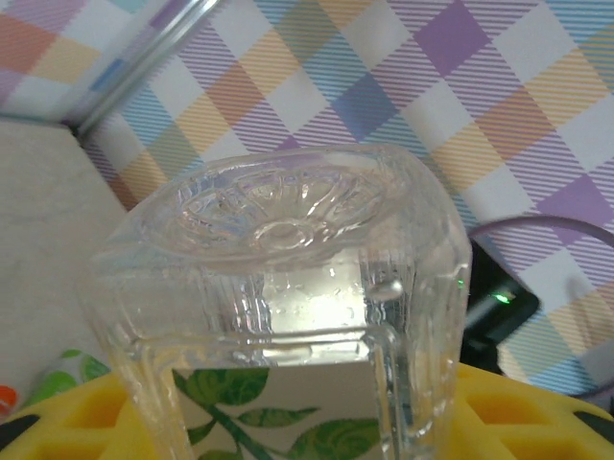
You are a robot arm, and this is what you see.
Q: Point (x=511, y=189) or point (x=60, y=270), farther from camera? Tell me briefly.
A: point (x=511, y=189)
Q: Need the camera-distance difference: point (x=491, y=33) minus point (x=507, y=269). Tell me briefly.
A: Roughly 0.336 meters farther from the camera.
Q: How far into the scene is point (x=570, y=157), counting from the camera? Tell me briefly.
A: About 0.603 meters from the camera.
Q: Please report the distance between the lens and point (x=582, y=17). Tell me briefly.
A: Maybe 0.565 meters.
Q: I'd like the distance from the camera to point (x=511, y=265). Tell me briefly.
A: 0.656 meters.
